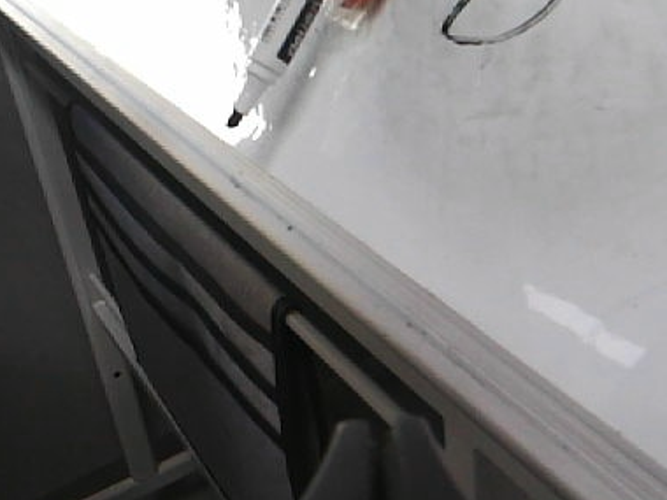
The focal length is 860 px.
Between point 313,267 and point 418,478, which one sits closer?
point 418,478

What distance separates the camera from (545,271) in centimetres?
24.7

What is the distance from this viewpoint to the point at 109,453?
48.42 inches

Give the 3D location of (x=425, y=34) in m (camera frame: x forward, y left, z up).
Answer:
(0.306, -0.033, 0.077)

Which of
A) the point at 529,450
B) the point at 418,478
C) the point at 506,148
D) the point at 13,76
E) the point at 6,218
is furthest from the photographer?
the point at 6,218

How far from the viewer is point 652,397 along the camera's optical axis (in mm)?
213

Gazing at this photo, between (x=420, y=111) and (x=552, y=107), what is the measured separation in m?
0.052

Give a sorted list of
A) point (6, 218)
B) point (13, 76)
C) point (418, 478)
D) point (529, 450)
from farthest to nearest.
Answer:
point (6, 218) > point (13, 76) > point (529, 450) > point (418, 478)

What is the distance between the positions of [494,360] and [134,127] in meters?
0.278

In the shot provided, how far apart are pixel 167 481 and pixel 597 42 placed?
1.158 metres

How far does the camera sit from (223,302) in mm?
540

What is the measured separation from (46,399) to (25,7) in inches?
24.81

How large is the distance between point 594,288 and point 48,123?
2.357 ft

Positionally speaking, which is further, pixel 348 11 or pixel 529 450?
pixel 348 11

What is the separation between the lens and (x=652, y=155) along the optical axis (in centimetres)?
23.4

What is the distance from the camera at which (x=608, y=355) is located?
226 millimetres

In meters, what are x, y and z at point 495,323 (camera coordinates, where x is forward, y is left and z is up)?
(0.248, -0.047, -0.021)

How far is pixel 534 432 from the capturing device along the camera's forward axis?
21.8 cm

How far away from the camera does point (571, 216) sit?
24.6 cm

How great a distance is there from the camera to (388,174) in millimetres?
299

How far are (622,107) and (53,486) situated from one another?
115.2 centimetres

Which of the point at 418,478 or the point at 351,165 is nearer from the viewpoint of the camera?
the point at 418,478

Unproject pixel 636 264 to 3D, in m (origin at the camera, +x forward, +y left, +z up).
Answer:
(0.228, -0.082, -0.004)
